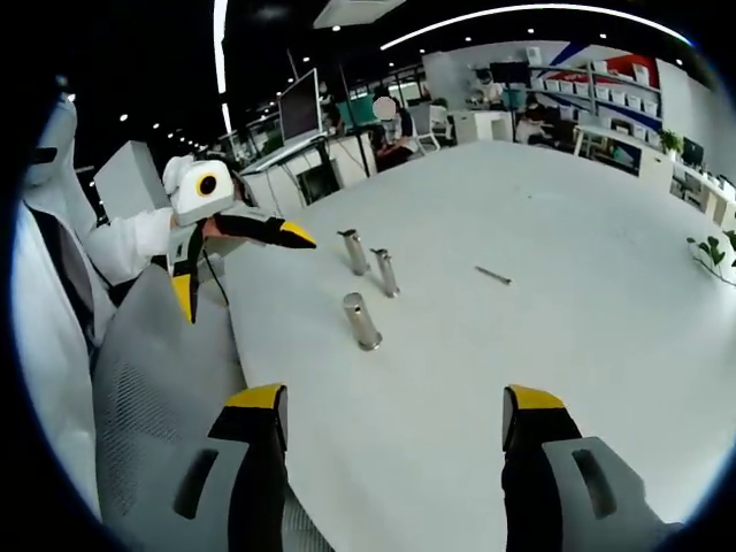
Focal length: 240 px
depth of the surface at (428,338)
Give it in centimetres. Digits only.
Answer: 24.0
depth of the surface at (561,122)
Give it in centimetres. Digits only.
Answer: 261.3
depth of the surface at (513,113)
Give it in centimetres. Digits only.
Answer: 267.5
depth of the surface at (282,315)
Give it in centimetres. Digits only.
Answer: 31.8
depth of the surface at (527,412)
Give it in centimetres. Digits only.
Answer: 7.5
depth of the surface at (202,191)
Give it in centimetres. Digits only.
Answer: 19.9
